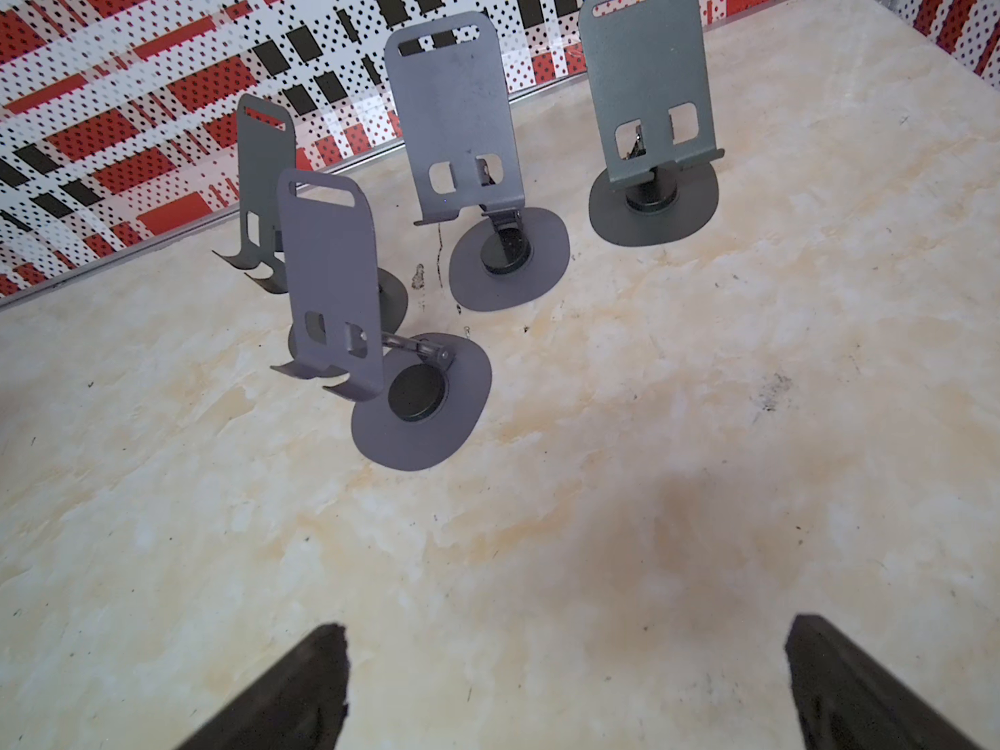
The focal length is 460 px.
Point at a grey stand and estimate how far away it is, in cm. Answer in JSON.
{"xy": [652, 199], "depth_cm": 28.7}
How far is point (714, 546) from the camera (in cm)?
19.3
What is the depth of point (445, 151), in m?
0.24
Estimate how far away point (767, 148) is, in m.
0.29
